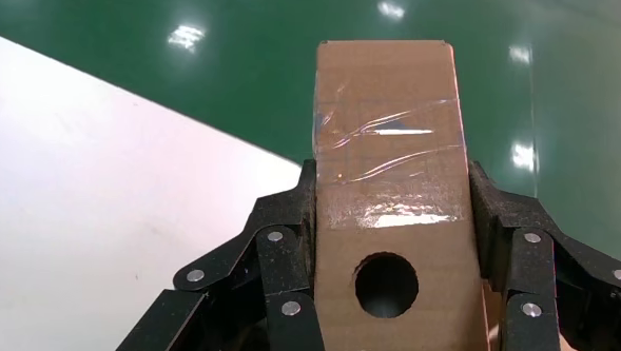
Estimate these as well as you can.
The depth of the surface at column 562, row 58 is 0.896m.
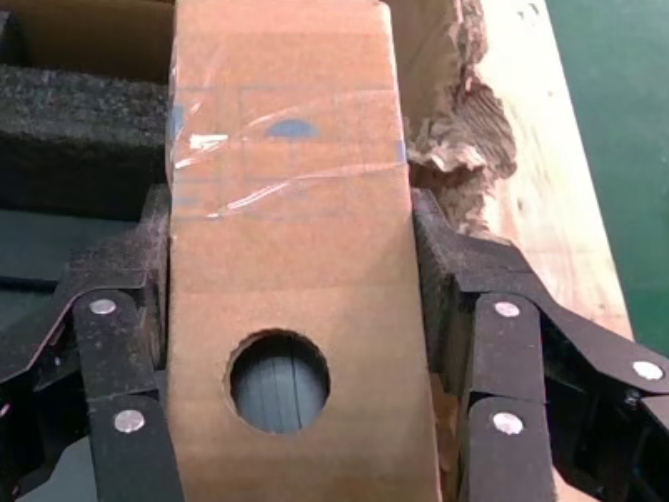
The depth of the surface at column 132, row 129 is 0.361m.
